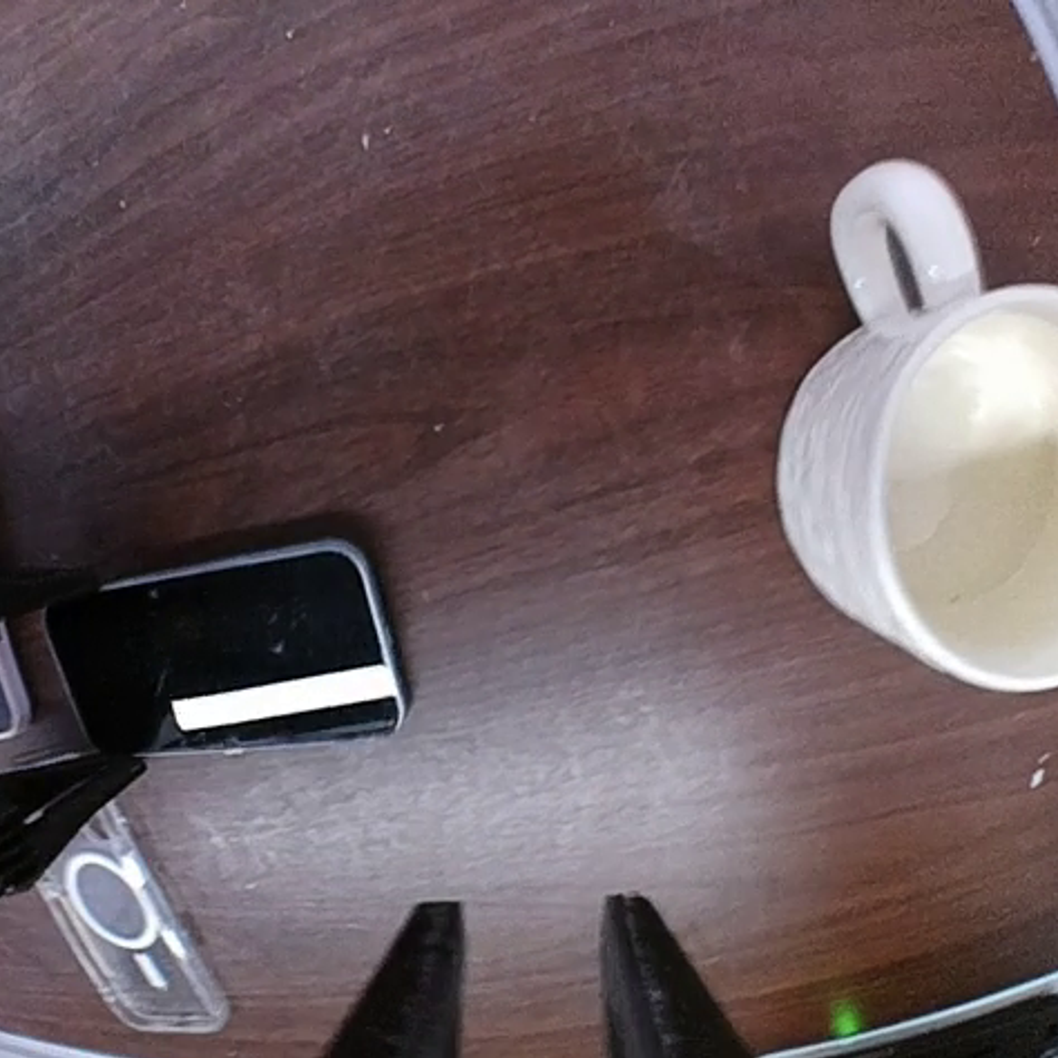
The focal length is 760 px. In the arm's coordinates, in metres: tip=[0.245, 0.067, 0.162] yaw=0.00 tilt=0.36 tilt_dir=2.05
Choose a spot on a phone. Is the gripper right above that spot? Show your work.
Phone: at (257, 648)
Where the gripper would land: (612, 653)
Offset right in the picture ≈ -0.126 m
Offset up in the picture ≈ -0.002 m
Picture right, in the arm's axes = (cos(yaw), sin(yaw)) = (cos(0.00), sin(0.00)) = (1.000, 0.000)
Picture up, in the arm's axes = (-sin(yaw), cos(yaw)) = (0.000, 1.000)
Move = offset right × picture right + offset up × picture up = -0.126 × (1.000, 0.000) + (-0.002) × (0.000, 1.000) = (-0.126, -0.002) m
Target = tip + move = (0.245, 0.067) + (-0.126, -0.002) = (0.119, 0.065) m
Distance to move = √((-0.126)² + (-0.002)²) = 0.126 m
Lined up (within 0.02 m)? 0.126 ≥ 0.02, so no
